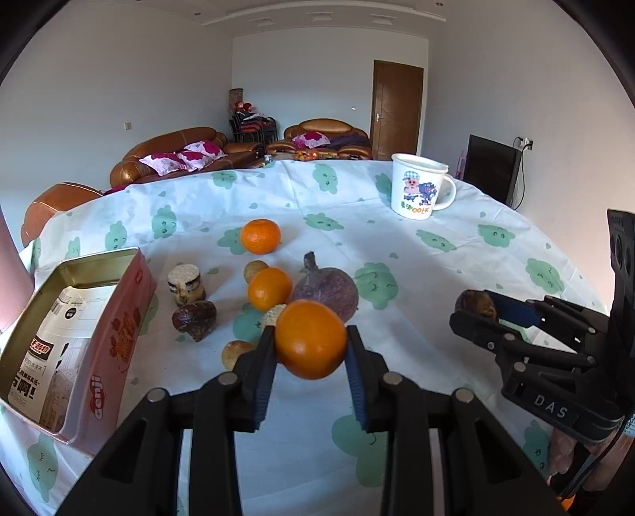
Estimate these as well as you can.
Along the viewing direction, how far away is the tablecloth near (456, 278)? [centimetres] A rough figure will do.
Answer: 25 cm
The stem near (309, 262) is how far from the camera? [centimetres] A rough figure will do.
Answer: 17 cm
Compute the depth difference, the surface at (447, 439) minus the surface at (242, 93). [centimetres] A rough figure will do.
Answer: -338 cm
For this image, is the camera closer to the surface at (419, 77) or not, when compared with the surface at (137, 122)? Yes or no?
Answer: No
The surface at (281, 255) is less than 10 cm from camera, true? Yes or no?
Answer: No
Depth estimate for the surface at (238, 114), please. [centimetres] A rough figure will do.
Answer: 328 cm
